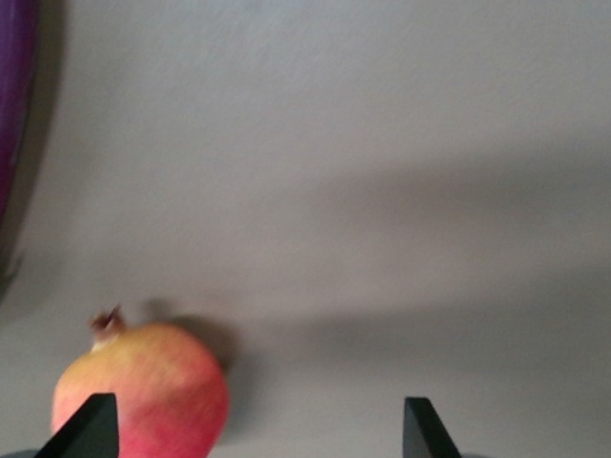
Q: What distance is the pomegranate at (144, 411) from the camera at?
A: 197 mm
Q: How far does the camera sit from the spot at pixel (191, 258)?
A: 248 mm
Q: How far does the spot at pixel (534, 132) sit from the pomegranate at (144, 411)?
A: 201 mm
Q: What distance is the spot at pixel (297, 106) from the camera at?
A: 222 mm
